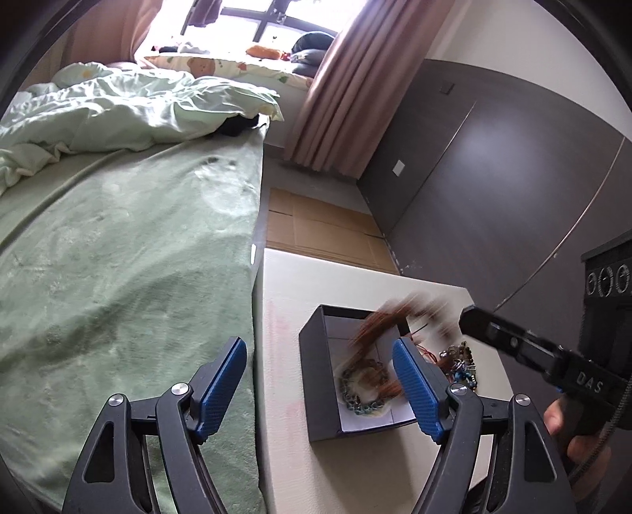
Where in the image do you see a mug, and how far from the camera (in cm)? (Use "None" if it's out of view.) None
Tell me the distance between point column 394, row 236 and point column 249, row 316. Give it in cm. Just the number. 116.5
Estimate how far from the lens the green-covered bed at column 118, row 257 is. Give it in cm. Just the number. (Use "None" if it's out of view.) 21.0
